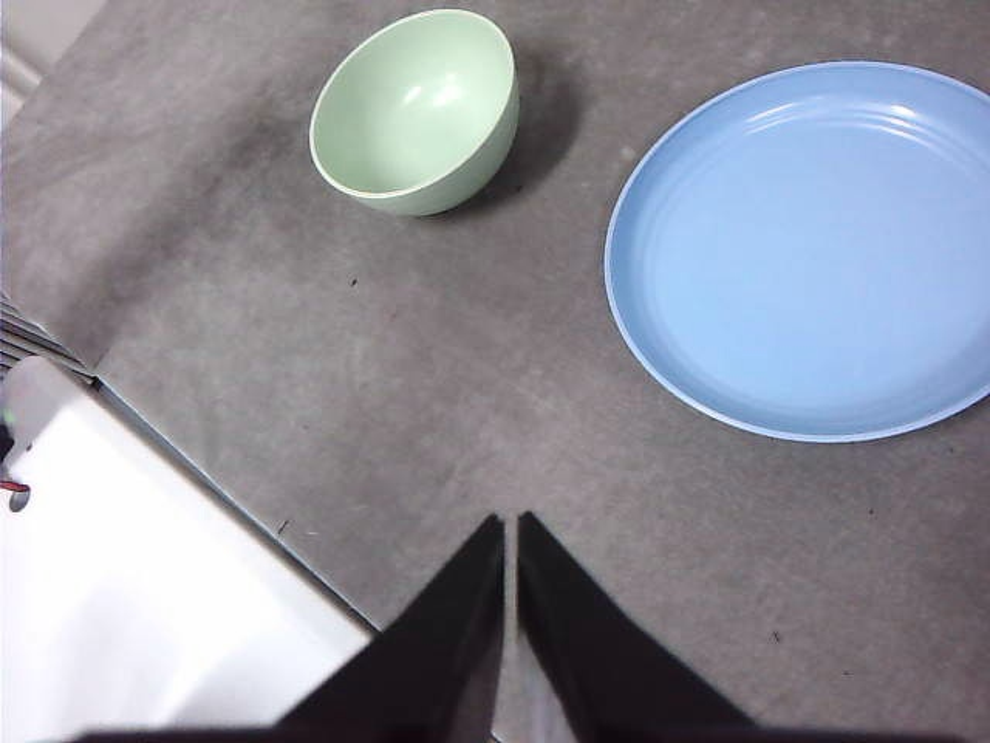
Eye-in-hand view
**Question:** Tell me how to nudge the arm so it's aiming right at the blue plate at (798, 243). (Unit: mm) Use a full sentence.
**Answer:** To aim the arm at the blue plate, jog it 147 mm right and 3 mm up.

**Question:** you're the gripper. is the green bowl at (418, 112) less than 200 mm from your fingertips? True or false?
**Answer:** False.

**Question:** How much more must the gripper move forward for its fingers to be level with the blue plate (mm)? Use a full sentence.
**Answer:** Along where the gripper points, the separation between its tips and the blue plate is 249 mm.

